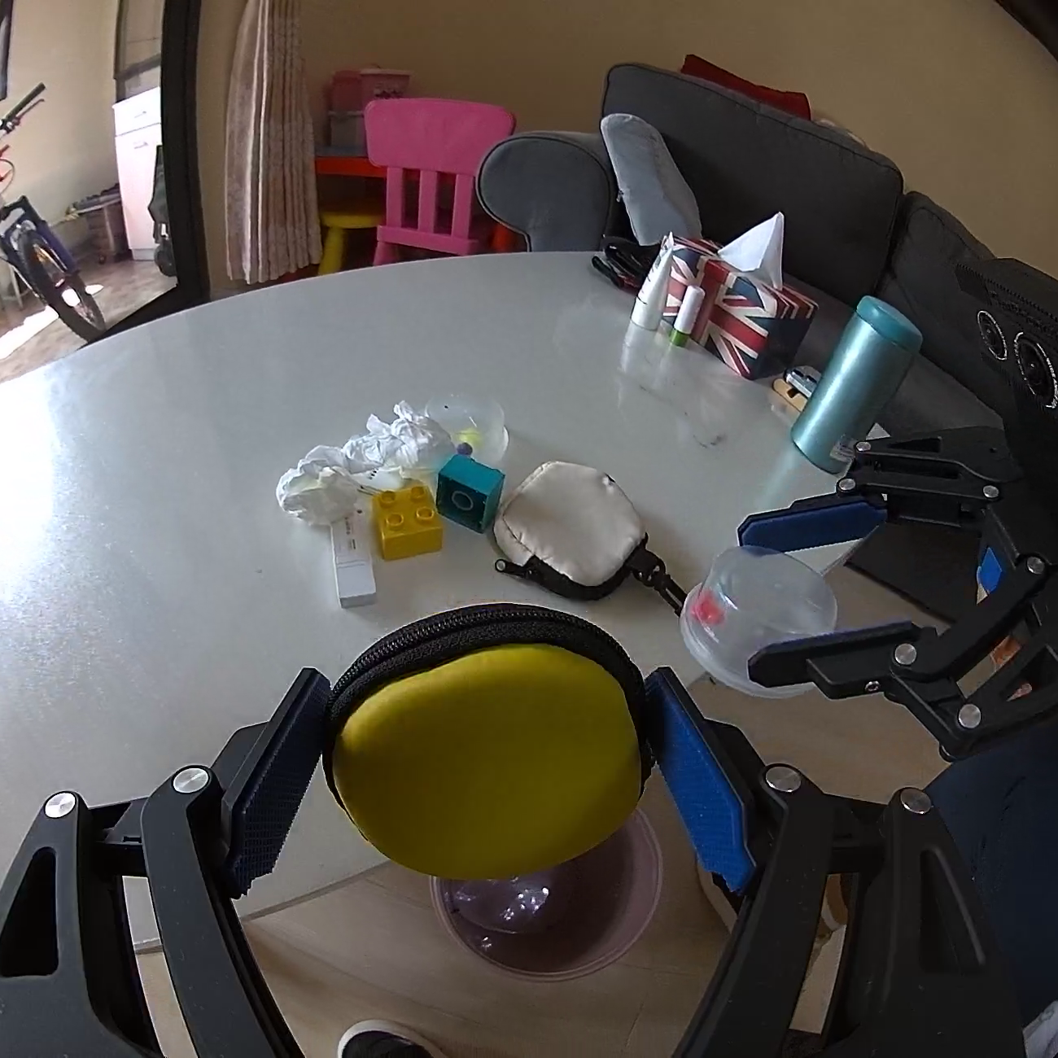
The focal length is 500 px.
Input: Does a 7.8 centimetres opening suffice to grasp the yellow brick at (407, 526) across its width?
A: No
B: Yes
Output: B
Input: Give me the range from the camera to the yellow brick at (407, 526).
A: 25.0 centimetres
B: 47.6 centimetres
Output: A
